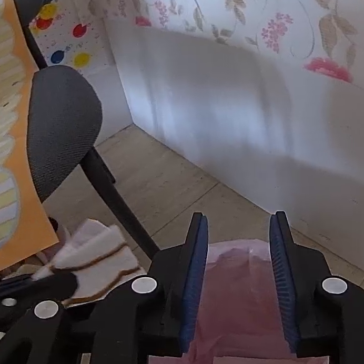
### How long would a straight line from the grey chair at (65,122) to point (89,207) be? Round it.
Approx. 25 inches.

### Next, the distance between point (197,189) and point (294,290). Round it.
Approx. 32 inches.

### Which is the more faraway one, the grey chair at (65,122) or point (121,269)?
The grey chair at (65,122).

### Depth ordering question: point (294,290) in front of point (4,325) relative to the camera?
Yes.

